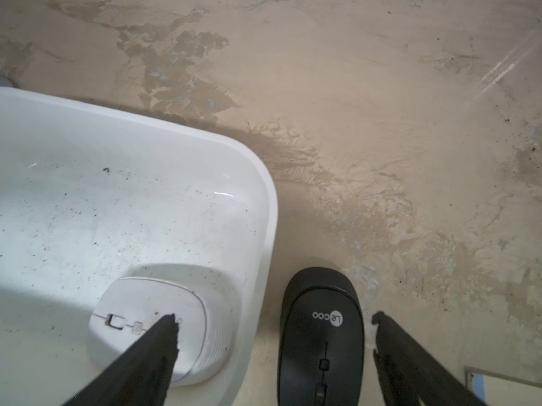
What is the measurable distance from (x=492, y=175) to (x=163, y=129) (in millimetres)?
309

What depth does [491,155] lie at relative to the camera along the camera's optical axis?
0.23 m

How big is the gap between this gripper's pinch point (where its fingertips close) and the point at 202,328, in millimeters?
76

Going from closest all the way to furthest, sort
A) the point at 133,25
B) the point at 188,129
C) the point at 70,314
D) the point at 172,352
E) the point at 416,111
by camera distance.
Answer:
the point at 172,352 → the point at 188,129 → the point at 70,314 → the point at 416,111 → the point at 133,25

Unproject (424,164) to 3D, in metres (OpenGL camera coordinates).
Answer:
(0.158, 0.037, -0.230)

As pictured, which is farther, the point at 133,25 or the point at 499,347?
the point at 133,25

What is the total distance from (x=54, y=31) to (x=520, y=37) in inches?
23.13

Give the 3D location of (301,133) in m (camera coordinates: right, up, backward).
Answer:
(0.032, 0.068, -0.238)

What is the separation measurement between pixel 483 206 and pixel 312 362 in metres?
0.21

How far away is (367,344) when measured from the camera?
7.04 inches

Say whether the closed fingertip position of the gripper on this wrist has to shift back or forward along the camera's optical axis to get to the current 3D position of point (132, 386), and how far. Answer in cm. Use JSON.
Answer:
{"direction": "back", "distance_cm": 2.5}

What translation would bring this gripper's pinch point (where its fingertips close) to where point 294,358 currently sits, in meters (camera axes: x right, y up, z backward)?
(0.013, -0.046, -0.056)

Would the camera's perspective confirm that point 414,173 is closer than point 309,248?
No

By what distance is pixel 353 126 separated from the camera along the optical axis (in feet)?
0.79

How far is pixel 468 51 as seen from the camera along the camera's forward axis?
0.925 feet

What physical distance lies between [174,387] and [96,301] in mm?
86

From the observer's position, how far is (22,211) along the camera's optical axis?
0.669ft

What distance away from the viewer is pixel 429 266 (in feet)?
0.65

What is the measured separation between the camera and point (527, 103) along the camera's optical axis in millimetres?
258

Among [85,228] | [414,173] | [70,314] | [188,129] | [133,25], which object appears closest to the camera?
[188,129]

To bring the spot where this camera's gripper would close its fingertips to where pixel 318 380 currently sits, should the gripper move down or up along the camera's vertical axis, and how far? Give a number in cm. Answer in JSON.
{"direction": "down", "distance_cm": 5.7}

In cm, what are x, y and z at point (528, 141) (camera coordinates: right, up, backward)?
(28.2, 6.2, -24.1)

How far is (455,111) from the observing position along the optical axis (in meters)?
0.25

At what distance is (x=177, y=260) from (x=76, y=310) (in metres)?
0.08

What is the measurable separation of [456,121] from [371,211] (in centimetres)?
14.8

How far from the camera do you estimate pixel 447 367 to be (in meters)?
0.17

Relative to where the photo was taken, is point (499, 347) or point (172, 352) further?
point (499, 347)
